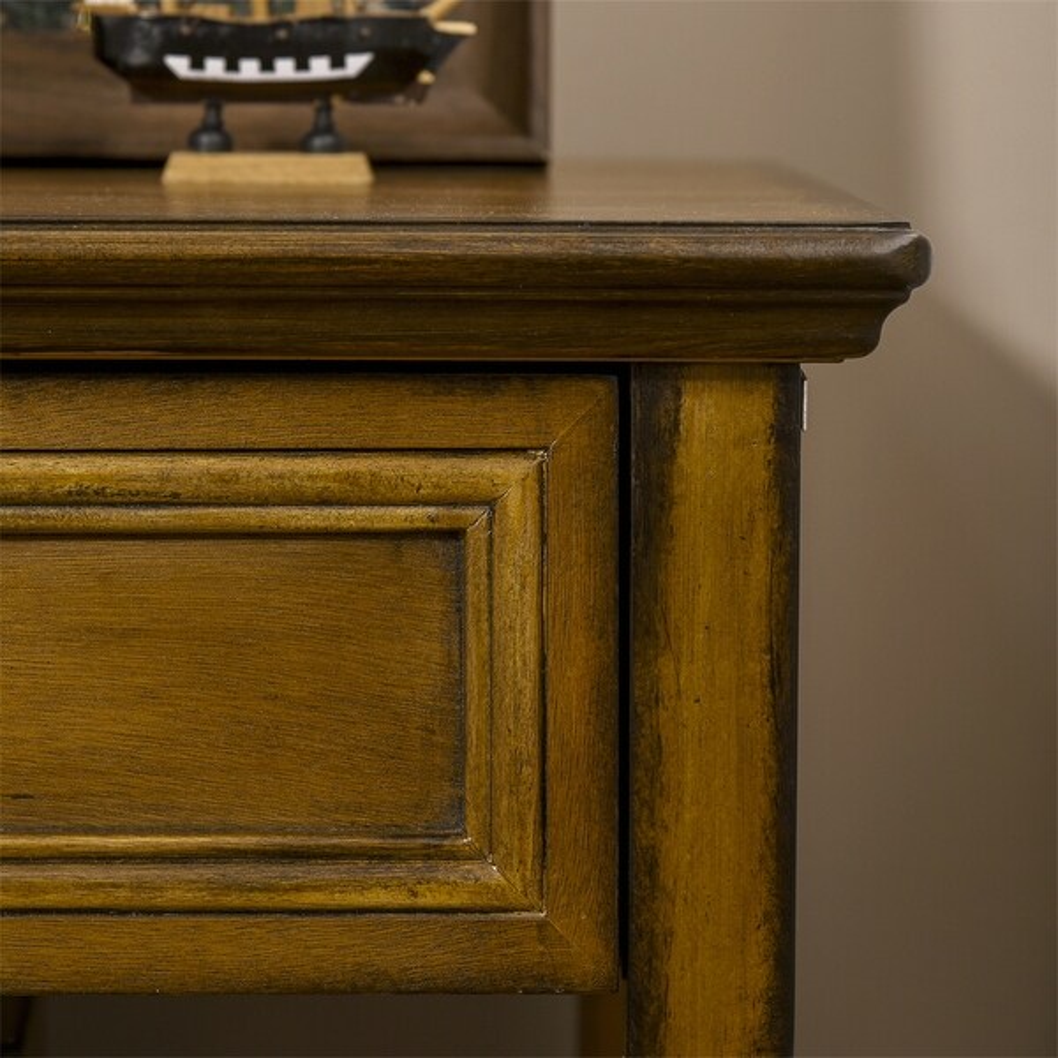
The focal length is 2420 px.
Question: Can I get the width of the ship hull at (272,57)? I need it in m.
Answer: 0.021

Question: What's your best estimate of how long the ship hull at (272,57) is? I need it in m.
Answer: 0.095

